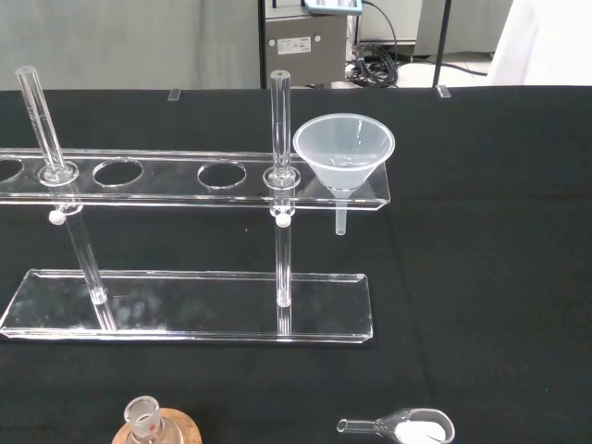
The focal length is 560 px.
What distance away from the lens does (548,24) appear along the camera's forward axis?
1.459m

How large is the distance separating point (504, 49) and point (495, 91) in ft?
1.871

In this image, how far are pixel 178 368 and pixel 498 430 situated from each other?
1.051 ft

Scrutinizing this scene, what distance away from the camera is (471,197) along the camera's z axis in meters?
0.816

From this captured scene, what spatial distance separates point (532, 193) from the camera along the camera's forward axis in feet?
2.702

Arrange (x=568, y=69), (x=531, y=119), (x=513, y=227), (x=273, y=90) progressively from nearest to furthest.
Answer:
(x=273, y=90) < (x=513, y=227) < (x=531, y=119) < (x=568, y=69)

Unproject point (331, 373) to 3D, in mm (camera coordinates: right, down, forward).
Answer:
(34, 156, 585)

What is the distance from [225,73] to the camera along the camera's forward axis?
1648mm

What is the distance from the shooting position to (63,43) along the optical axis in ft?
4.842

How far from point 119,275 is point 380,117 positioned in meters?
0.530

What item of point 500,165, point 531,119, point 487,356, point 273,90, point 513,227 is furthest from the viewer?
point 531,119

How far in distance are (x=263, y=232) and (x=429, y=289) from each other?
22.6cm

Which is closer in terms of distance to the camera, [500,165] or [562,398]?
[562,398]

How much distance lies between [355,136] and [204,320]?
10.56 inches

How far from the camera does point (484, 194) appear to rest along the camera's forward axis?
0.820 metres

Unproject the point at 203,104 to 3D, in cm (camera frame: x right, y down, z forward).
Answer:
(-16.8, -21.1, 100.8)

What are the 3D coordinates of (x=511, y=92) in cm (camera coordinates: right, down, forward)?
(39.5, -24.2, 105.9)

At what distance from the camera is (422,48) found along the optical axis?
8.045 ft

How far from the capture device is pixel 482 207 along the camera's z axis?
2.616ft

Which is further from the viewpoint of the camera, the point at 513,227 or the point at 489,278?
the point at 513,227

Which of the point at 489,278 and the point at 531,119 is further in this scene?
the point at 531,119

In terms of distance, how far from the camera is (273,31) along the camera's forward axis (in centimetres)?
178.1

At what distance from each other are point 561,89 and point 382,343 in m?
0.720
